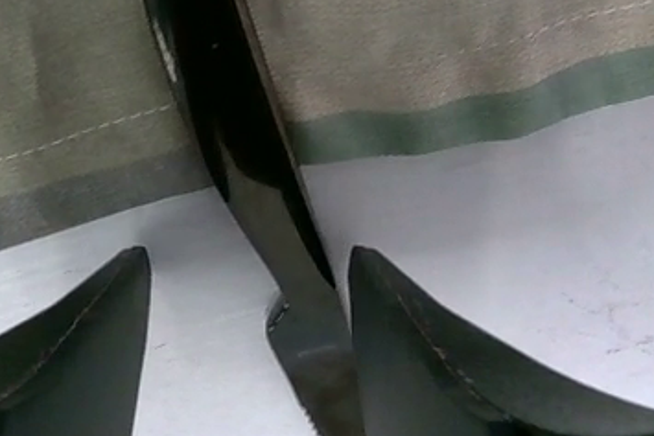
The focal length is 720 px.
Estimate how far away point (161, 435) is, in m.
0.183
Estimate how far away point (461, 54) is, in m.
0.126
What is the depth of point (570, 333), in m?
0.171
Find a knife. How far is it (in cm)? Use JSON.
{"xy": [196, 6], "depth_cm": 11.4}
